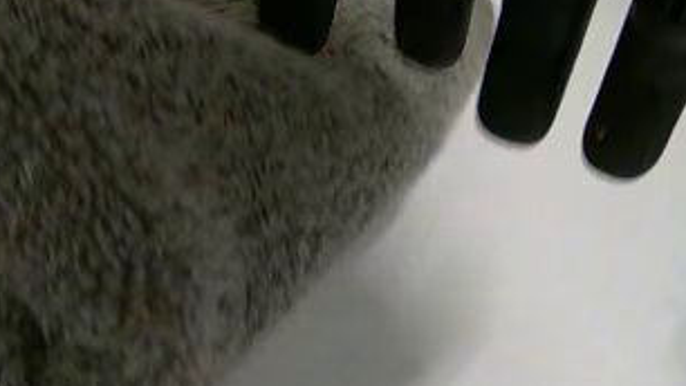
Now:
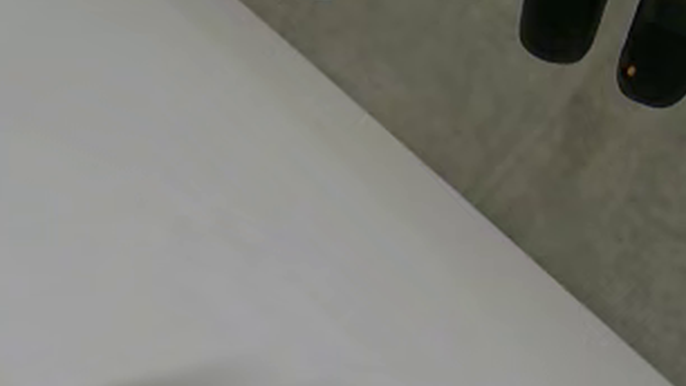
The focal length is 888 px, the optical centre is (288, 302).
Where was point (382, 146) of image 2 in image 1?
out of view
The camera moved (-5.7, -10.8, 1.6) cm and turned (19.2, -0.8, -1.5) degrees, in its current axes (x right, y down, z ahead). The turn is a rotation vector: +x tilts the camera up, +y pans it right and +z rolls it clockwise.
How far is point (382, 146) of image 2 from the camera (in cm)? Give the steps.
In image 1: out of view, so can't triangulate
Depth ≈ 70.8 cm
